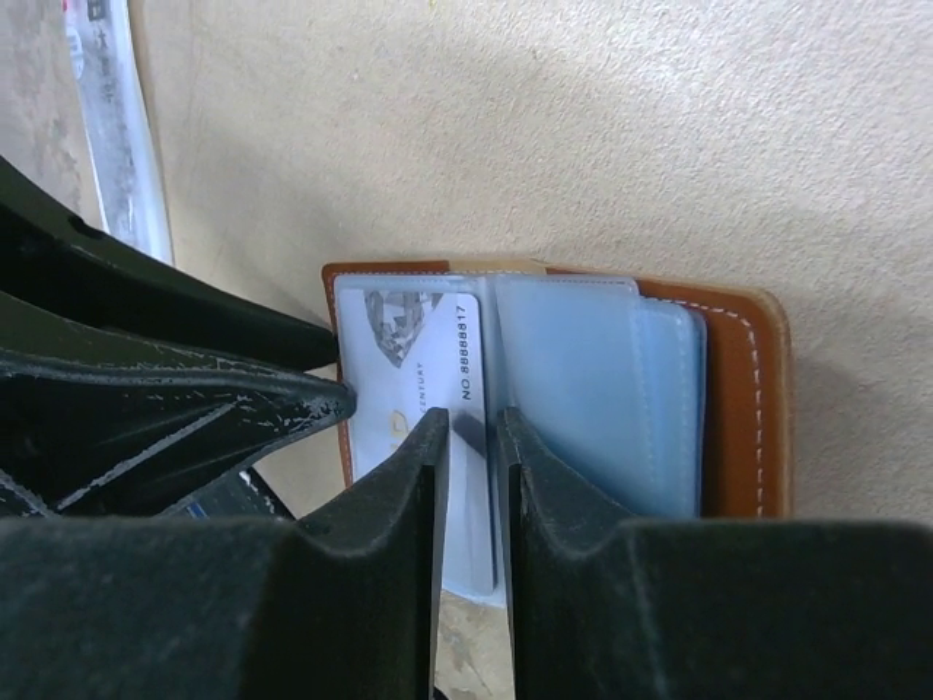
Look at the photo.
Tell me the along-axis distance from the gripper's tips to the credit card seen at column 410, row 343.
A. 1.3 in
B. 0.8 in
B
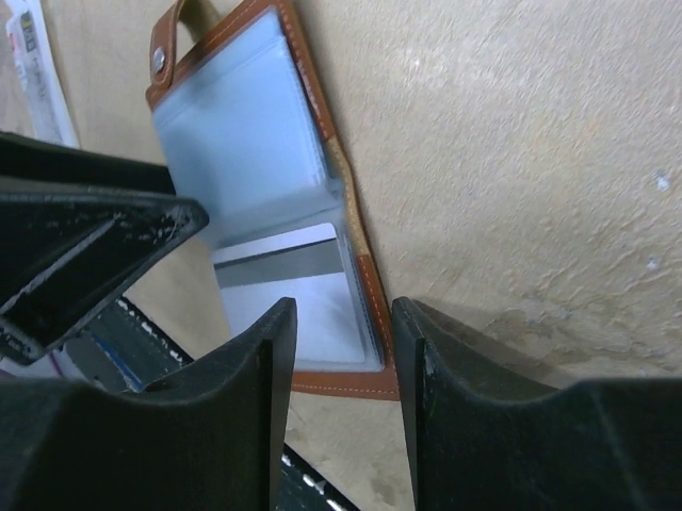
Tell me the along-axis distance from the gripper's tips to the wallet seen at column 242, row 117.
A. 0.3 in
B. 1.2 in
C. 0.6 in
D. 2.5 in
D
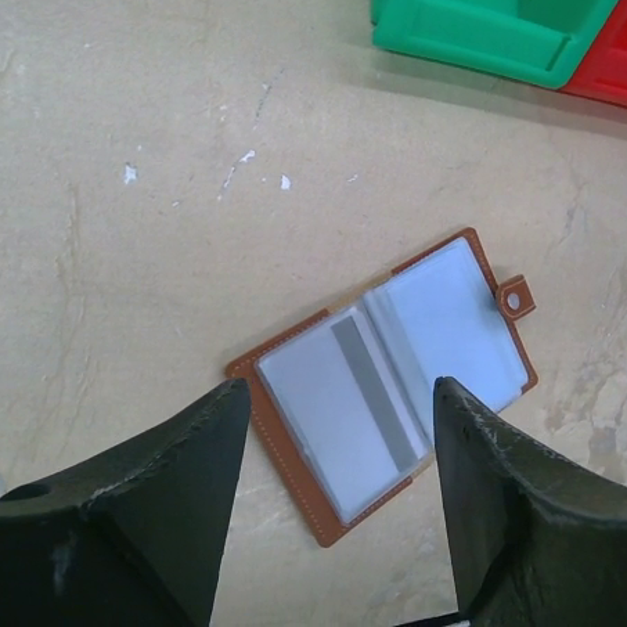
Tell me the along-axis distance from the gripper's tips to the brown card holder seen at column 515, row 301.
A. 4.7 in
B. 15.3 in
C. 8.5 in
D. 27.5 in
A
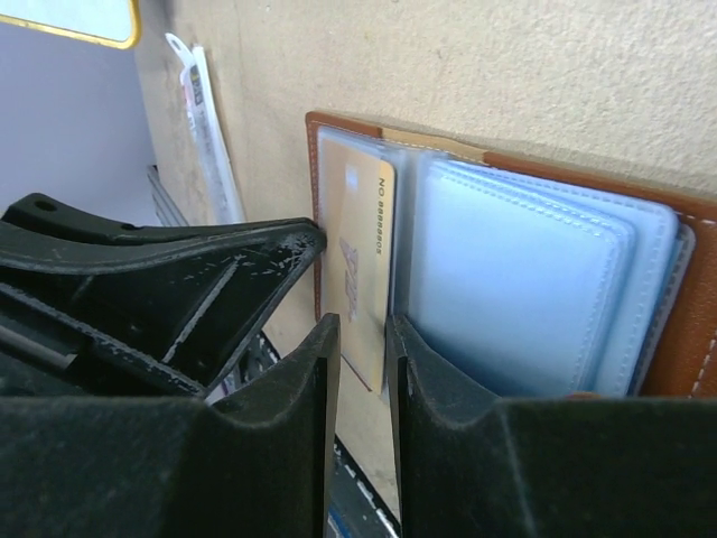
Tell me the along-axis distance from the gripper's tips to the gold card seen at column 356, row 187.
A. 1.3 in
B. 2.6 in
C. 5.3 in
A
